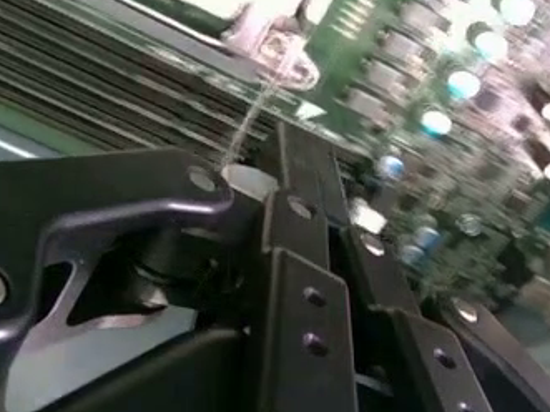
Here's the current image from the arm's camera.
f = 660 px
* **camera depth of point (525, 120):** 220 millimetres.
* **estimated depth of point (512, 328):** 242 millimetres.
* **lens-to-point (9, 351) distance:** 69 millimetres.
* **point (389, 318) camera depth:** 99 millimetres.
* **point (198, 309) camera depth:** 113 millimetres.
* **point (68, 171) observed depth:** 96 millimetres.
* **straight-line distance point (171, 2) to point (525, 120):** 120 millimetres.
